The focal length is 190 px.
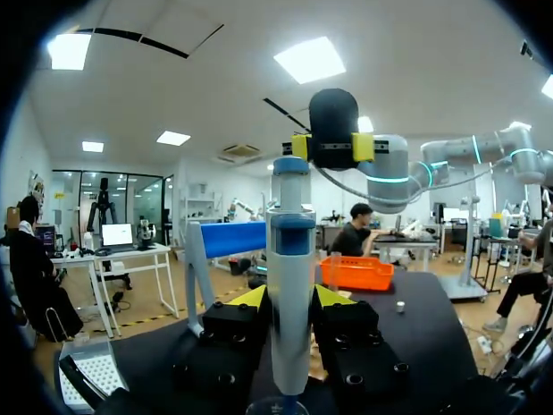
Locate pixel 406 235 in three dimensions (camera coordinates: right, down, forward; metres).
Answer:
(1.499, 0.315, 1.818)

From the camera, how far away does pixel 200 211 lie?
4816mm

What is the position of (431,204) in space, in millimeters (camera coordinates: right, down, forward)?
(4267, -143, 3952)

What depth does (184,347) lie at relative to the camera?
295mm

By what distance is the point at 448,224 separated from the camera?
10.784ft

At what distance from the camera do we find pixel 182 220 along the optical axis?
4.42m

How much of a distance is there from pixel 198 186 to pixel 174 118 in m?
2.33

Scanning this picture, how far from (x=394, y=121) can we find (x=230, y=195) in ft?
15.52

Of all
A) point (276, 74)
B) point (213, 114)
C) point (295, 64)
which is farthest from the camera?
point (213, 114)

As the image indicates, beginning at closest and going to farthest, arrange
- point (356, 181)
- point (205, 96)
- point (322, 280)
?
point (322, 280), point (205, 96), point (356, 181)

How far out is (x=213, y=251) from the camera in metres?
0.35

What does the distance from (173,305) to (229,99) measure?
264.9cm

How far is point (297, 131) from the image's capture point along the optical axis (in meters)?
3.43

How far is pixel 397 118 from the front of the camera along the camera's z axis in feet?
8.20

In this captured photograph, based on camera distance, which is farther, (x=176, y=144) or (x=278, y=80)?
(x=176, y=144)

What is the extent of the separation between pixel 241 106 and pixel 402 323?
9.784 feet

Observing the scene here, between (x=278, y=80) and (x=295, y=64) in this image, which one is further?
(x=278, y=80)

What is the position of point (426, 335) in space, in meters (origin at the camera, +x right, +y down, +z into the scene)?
(0.339, 0.292, 0.253)

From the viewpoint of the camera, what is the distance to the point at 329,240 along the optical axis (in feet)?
13.21

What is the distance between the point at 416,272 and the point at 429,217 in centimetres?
483.6

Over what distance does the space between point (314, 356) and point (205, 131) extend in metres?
3.71

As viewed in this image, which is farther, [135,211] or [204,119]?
[135,211]

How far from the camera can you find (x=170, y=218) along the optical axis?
17.313 feet
